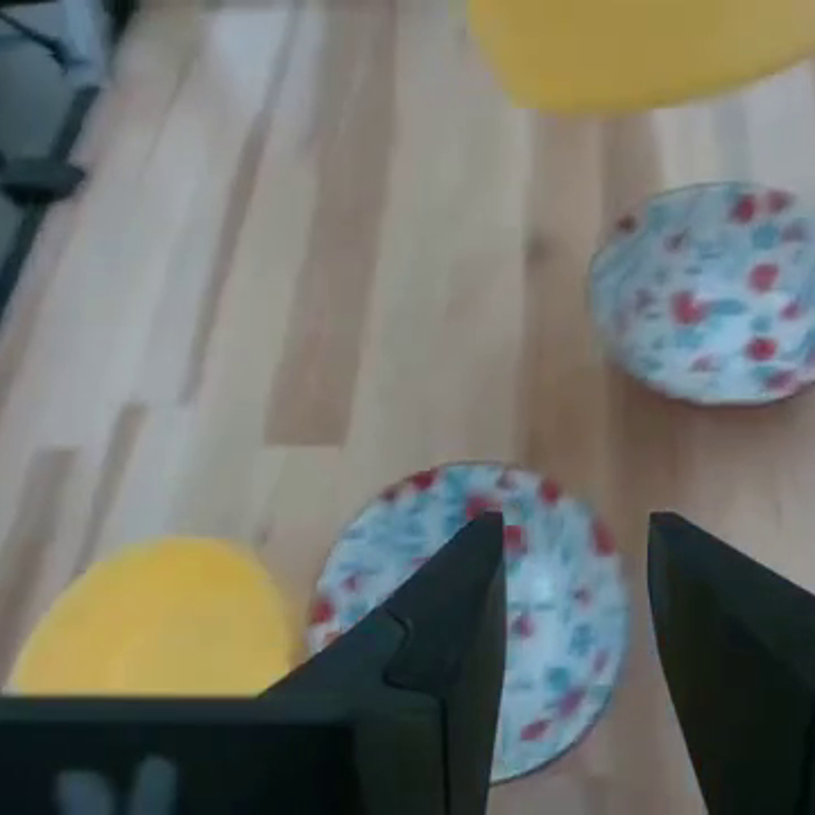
The gripper's remaining advance to be level with the floral bowl at pixel <560, 601> is 16.6 cm.
Pointing the TCP at the floral bowl at pixel <560, 601> means moving it in the image down.
